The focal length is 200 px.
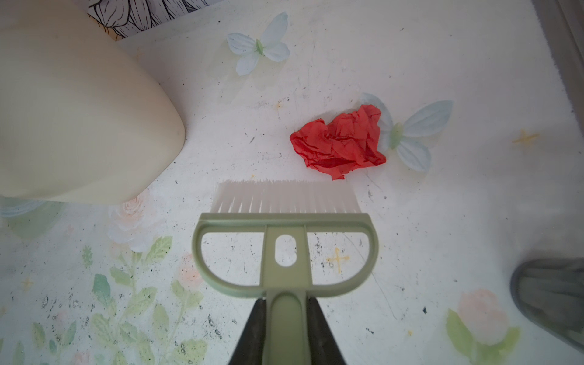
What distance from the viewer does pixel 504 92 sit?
0.226 m

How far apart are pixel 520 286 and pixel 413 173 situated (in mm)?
130

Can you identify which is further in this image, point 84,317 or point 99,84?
point 84,317

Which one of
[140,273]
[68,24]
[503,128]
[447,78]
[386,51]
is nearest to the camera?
[68,24]

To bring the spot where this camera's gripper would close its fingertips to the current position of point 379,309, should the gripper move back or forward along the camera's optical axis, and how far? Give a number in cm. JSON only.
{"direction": "forward", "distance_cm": 12.5}

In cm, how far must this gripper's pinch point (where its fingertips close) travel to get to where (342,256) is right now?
15.9

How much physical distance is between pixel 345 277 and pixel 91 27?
1.247 ft

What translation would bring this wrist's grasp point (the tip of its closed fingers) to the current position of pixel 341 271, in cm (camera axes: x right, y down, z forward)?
(6.5, 3.4, 14.1)

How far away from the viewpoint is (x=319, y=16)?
0.302 m

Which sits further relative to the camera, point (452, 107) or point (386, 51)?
point (386, 51)

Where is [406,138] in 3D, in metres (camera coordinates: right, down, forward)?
(0.143, -0.061, 0.243)

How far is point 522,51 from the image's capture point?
0.228 metres

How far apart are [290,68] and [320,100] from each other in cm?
6.9

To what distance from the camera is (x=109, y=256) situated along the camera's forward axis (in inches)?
12.68

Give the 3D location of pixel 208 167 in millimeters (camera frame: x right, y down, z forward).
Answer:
(-116, -36, 304)

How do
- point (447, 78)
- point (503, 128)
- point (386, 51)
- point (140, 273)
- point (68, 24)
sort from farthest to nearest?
point (140, 273) → point (386, 51) → point (447, 78) → point (503, 128) → point (68, 24)

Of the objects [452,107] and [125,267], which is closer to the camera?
[452,107]

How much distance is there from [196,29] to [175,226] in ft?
1.056

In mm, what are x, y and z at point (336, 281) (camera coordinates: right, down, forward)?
(58, 95, 235)

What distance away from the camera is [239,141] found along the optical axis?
0.299m

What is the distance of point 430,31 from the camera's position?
0.257 meters

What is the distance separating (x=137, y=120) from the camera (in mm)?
242

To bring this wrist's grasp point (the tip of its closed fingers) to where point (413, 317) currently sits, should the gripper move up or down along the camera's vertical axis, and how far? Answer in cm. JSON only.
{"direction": "down", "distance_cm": 6.9}

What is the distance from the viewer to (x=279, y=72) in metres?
0.303

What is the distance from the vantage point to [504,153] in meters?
0.216

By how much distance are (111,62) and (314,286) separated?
0.294 metres

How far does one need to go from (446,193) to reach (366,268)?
0.599 feet
